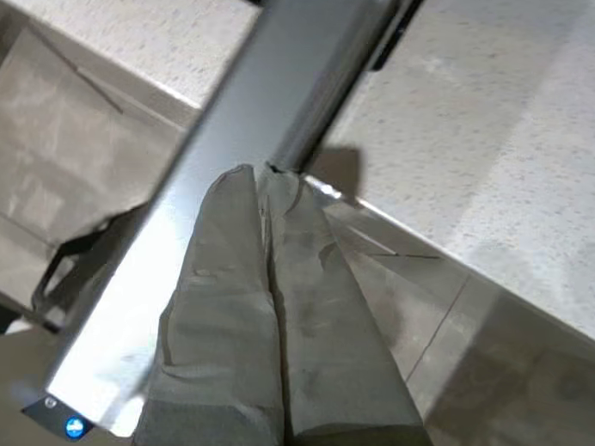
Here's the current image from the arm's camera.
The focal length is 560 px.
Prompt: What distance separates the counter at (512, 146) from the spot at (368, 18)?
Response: 314 millimeters

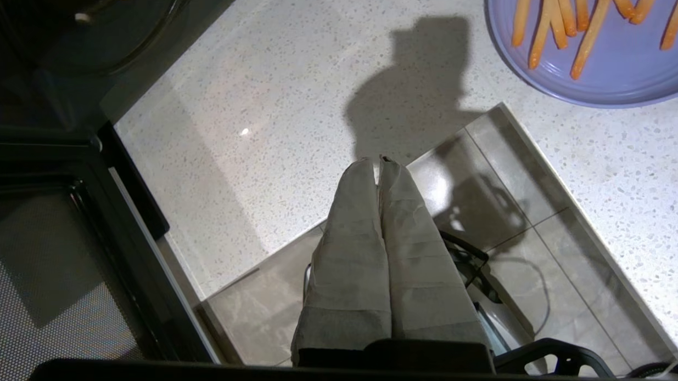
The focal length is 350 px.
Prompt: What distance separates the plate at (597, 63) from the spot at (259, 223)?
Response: 354 millimeters

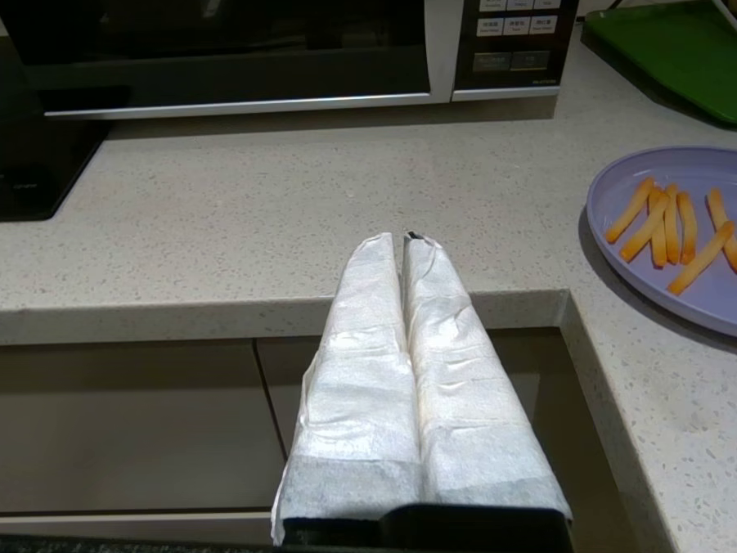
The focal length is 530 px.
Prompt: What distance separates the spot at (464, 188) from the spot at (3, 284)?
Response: 352 millimeters

